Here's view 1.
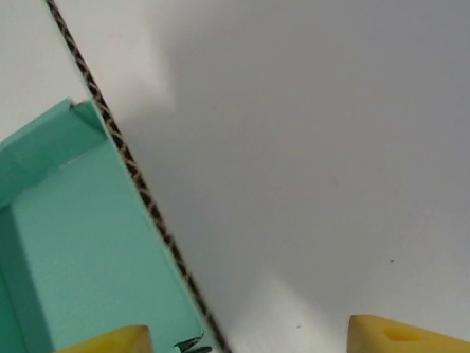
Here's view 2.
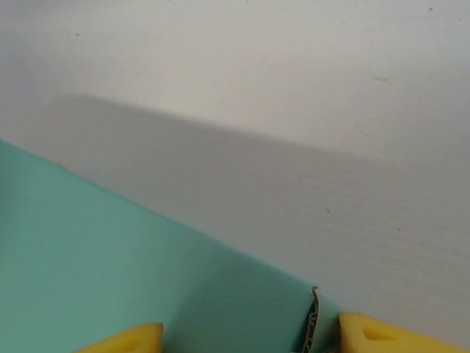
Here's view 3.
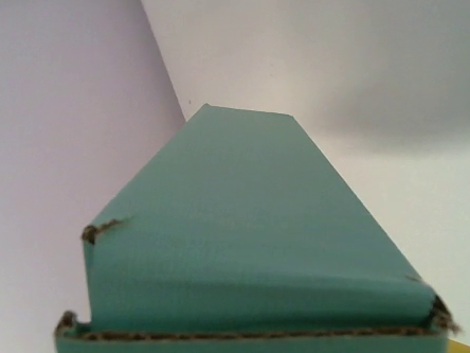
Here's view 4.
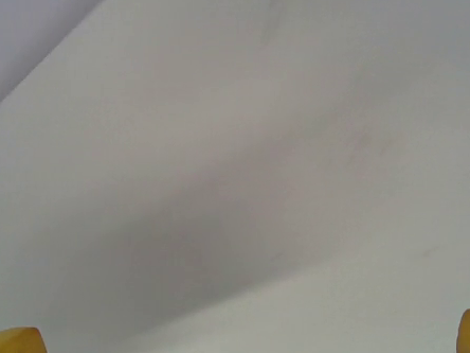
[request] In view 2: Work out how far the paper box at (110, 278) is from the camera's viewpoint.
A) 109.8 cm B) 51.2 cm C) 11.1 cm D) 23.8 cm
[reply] C
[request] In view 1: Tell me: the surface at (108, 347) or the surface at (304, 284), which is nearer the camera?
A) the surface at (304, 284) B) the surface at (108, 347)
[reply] B
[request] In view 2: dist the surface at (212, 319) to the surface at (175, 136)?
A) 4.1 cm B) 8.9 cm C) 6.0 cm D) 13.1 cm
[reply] B
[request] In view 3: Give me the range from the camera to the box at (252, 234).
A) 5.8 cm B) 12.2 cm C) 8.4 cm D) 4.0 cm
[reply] A
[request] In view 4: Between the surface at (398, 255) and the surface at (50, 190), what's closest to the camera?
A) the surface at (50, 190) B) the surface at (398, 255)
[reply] B
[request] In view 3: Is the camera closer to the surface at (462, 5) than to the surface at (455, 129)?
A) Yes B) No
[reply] A
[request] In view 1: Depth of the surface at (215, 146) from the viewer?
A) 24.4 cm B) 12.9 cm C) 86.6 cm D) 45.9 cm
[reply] A
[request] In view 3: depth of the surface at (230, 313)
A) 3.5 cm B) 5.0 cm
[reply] B
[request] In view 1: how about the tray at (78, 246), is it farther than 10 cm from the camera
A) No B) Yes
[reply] B
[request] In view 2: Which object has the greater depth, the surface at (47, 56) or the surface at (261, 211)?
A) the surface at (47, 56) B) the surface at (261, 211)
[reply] A
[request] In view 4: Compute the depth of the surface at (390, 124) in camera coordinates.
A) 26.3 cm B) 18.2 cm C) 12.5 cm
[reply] A
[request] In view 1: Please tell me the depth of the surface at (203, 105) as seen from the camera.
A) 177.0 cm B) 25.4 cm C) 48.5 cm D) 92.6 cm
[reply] B
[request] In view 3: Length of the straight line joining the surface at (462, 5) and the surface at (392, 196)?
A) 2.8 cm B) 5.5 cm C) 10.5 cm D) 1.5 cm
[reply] C
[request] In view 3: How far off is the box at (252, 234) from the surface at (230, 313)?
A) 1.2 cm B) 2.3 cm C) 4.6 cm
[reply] A
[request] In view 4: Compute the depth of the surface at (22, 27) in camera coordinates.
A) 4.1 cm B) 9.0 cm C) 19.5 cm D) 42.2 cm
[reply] D
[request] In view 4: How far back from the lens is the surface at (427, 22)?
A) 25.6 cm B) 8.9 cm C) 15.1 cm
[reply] A
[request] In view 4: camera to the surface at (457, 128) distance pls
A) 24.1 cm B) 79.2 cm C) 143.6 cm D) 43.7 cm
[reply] A
